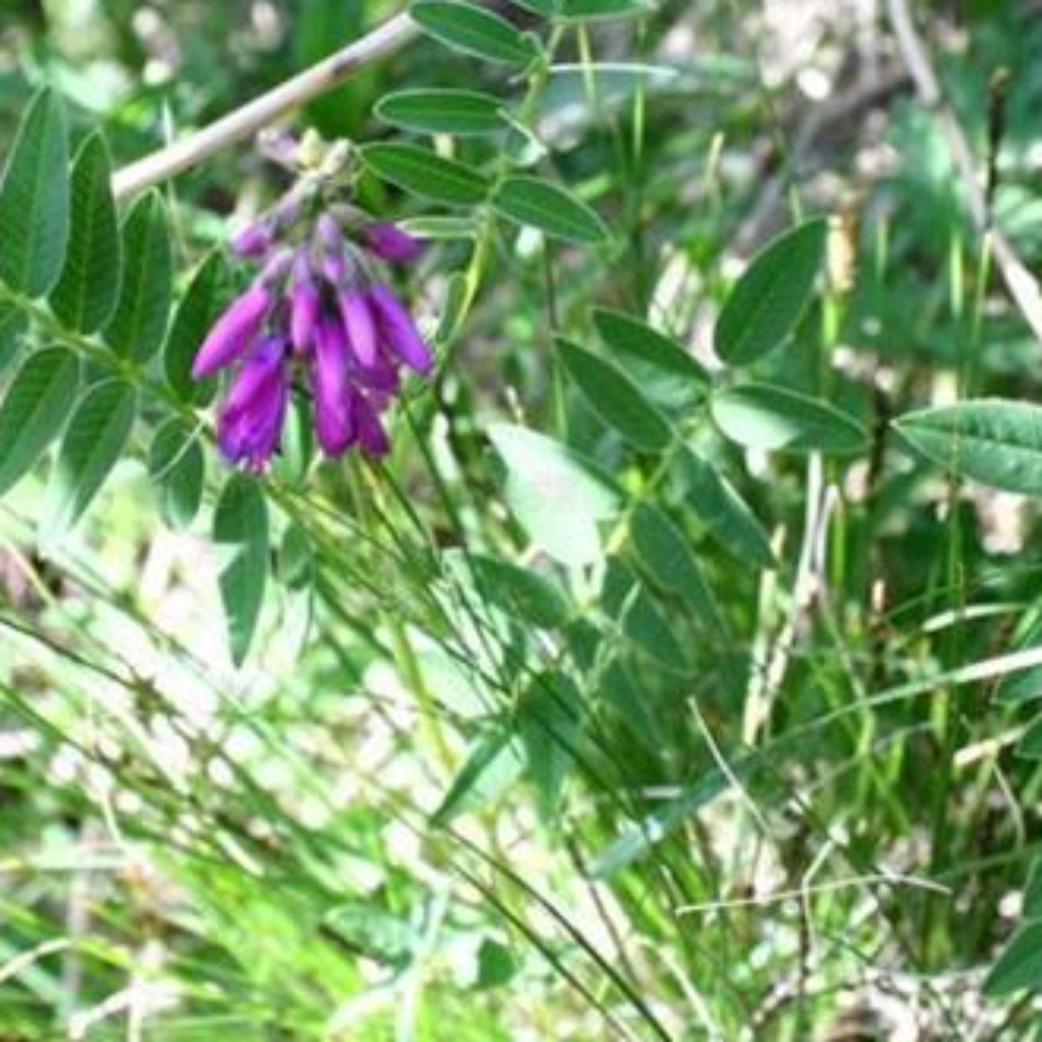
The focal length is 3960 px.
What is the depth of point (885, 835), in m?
0.596
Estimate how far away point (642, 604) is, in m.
0.568
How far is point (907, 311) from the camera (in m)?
0.667
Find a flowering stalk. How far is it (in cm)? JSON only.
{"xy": [314, 329], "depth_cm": 50.8}
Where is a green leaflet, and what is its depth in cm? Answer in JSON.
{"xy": [1015, 446], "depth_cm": 49.7}
